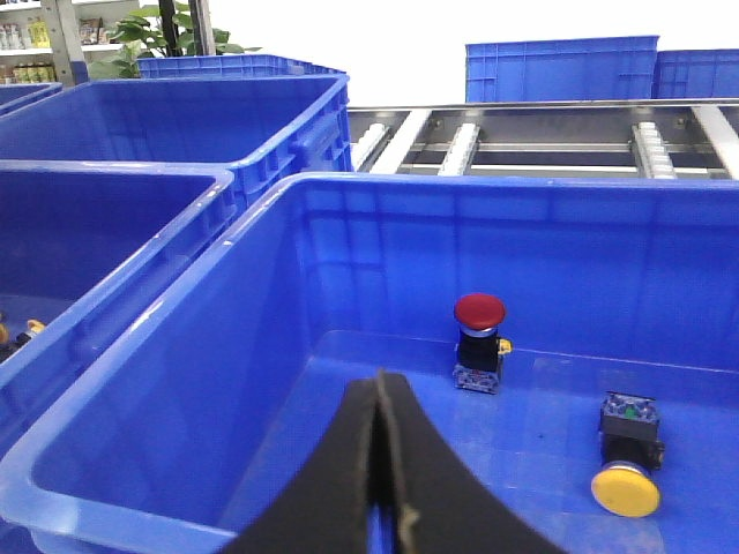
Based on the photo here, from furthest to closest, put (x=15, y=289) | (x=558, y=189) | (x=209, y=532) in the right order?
(x=15, y=289)
(x=558, y=189)
(x=209, y=532)

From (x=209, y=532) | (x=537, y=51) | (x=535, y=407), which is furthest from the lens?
(x=537, y=51)

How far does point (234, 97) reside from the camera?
2.559ft

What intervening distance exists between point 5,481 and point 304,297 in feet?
0.914

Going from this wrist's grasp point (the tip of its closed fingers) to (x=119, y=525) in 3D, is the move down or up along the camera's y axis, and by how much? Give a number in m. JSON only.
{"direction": "down", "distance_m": 0.062}

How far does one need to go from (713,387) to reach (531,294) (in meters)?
0.146

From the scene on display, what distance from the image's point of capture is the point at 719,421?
39.9 cm

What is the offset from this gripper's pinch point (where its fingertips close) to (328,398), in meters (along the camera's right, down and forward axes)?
(-0.038, 0.076, 0.340)

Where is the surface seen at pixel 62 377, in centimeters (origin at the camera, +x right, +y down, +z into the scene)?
(-17.3, 6.3, 31.7)

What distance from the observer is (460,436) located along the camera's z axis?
1.355 ft

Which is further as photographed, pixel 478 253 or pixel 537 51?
pixel 537 51

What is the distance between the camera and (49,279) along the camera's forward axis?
0.606 metres

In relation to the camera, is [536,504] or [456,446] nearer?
[536,504]

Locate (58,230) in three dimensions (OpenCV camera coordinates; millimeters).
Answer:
(-312, -35, 564)

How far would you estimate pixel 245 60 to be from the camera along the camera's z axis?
133.7 centimetres

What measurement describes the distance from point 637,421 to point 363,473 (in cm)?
34.7

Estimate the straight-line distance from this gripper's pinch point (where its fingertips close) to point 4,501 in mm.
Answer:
180

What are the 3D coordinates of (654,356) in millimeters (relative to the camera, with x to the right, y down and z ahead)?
(219, 71, 446)

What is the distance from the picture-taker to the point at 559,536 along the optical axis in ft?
1.130

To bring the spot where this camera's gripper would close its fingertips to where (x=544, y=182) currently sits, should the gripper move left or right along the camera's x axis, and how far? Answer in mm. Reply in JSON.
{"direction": "right", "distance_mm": 119}

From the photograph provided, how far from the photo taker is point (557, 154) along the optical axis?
3.381 feet

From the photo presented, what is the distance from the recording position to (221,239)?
0.372 metres

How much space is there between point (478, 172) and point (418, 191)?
623 millimetres

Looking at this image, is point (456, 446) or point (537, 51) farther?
point (537, 51)

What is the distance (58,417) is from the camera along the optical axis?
247mm

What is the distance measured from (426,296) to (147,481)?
257 mm

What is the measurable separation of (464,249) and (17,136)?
62.6 centimetres
